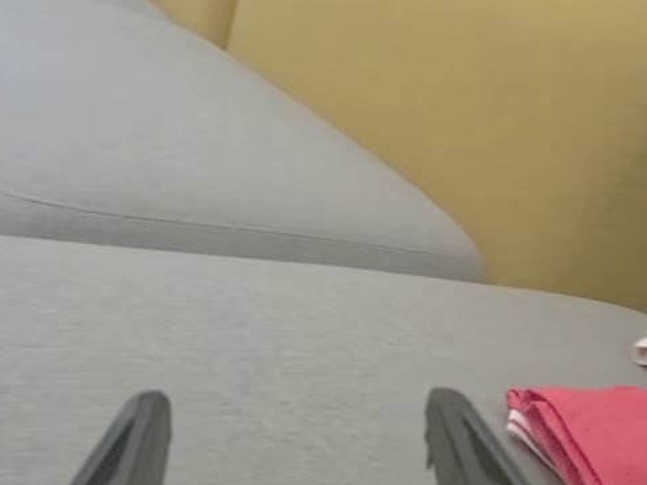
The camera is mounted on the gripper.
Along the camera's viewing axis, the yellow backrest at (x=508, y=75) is 33 inches out.
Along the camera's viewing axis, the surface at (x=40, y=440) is 7 inches out.
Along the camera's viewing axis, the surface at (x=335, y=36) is 46 inches out.
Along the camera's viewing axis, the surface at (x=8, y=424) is 7 inches out.
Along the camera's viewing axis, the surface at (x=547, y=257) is 29 inches out.
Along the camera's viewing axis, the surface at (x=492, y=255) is 31 inches out.
